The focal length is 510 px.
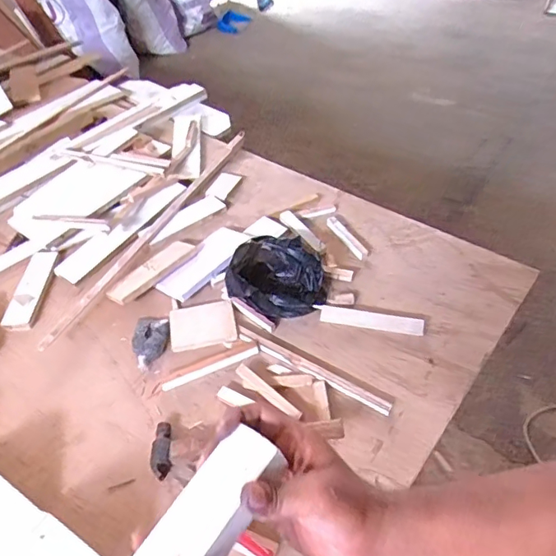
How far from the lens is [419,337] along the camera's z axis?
3.061 feet

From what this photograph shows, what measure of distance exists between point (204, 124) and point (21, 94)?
0.575 meters

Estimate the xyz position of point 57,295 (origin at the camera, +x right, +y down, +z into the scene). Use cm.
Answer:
(-45.1, 3.6, 103.5)

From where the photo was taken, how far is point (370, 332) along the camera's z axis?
3.108ft

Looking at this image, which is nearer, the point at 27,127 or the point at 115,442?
the point at 115,442

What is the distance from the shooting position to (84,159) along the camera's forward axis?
129.0cm

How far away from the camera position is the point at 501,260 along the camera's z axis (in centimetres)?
105.5

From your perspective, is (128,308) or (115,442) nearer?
(115,442)

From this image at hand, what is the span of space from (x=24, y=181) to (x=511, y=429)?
5.050 ft

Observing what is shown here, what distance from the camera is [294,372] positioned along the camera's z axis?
0.896m

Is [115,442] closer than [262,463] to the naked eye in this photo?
No

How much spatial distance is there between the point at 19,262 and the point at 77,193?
0.722 ft

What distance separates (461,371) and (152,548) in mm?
685

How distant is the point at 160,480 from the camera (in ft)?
2.553

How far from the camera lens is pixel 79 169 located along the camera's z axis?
4.144 ft

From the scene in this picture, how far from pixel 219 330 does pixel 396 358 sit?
331mm

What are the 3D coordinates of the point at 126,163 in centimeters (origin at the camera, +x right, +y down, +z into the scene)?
(-37.1, -28.1, 123.6)

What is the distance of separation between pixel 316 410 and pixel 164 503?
0.276m

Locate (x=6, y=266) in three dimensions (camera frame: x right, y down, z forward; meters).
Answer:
(-0.586, -0.024, 1.089)

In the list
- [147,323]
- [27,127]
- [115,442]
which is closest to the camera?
[115,442]

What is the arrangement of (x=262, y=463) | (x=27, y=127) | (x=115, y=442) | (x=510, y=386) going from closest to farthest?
1. (x=262, y=463)
2. (x=115, y=442)
3. (x=27, y=127)
4. (x=510, y=386)

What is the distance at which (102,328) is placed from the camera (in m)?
0.991

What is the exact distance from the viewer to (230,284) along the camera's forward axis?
0.979 m
